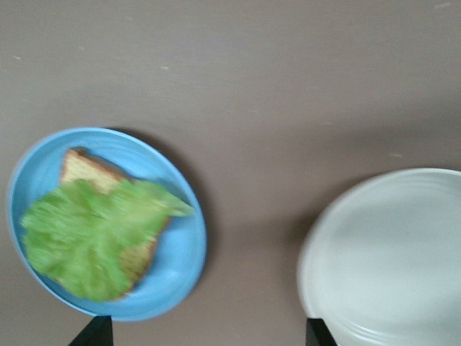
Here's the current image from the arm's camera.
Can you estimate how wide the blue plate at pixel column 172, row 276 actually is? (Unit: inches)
8.0
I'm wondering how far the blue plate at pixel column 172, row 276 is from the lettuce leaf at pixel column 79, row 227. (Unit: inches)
4.0
